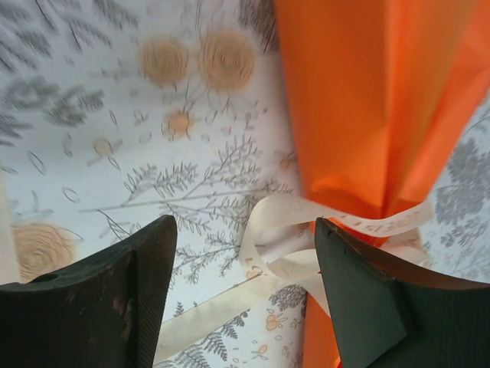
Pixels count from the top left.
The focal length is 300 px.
To be in line with the ribbon @ (283, 222), the fingertips should slide 3.2 cm to the right.
The ribbon @ (283, 222) appears at a camera distance of 24.3 cm.
